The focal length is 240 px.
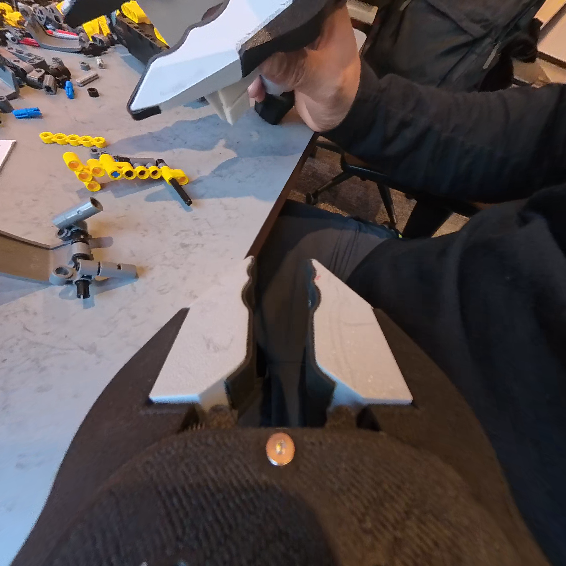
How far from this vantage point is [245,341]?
0.079 metres

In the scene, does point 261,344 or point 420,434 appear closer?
point 420,434

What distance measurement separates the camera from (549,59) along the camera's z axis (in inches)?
125.90

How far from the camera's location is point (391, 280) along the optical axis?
0.538ft

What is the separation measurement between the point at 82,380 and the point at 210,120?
228 mm

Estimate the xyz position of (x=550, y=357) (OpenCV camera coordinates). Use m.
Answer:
(0.099, 0.028, 0.088)

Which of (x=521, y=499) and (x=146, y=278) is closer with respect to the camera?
(x=521, y=499)

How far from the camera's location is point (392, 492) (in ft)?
0.144

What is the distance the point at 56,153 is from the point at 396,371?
0.247 meters

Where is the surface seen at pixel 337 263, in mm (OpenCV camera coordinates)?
(63, -22, 275)

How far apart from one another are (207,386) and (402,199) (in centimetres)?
154.5

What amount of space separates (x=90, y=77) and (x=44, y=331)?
23.7 cm

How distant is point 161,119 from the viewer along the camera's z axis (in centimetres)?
20.9

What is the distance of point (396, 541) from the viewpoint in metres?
0.039

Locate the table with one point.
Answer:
(153, 321)

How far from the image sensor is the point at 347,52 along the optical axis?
174mm

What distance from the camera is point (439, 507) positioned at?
0.138 feet

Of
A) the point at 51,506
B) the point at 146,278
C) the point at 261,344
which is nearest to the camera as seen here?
the point at 51,506
